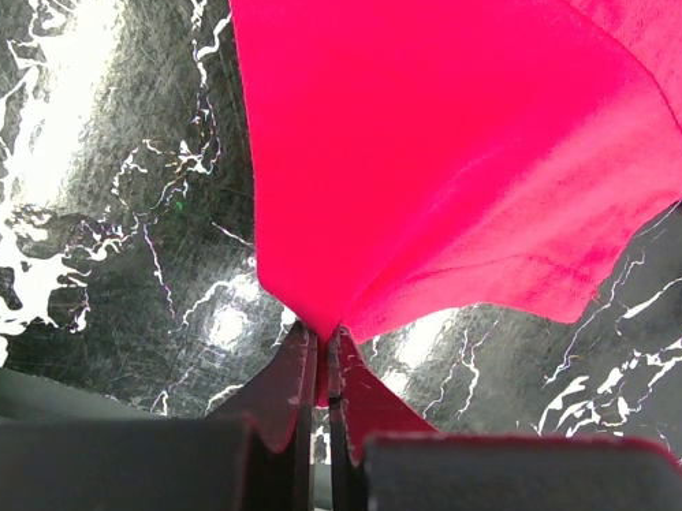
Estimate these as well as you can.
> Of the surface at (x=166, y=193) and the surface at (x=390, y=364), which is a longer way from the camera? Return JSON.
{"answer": "surface at (x=390, y=364)"}
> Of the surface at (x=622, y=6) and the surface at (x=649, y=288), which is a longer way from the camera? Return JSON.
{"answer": "surface at (x=649, y=288)"}
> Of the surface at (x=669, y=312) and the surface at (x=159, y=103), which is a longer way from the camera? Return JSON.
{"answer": "surface at (x=669, y=312)"}
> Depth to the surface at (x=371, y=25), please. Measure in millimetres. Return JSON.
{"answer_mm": 162}
